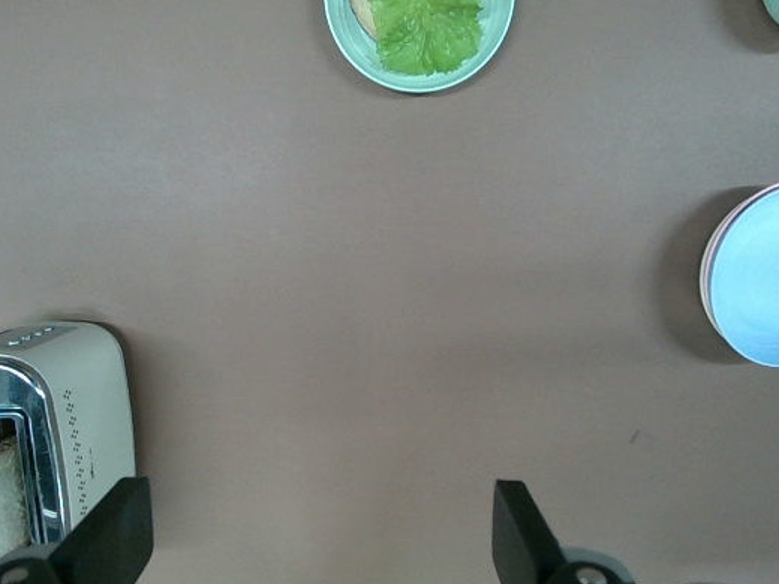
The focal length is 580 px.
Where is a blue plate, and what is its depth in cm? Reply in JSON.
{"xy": [775, 274], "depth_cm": 65.4}
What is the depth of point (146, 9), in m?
0.625
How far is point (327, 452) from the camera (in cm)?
69.9
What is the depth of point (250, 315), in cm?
67.4
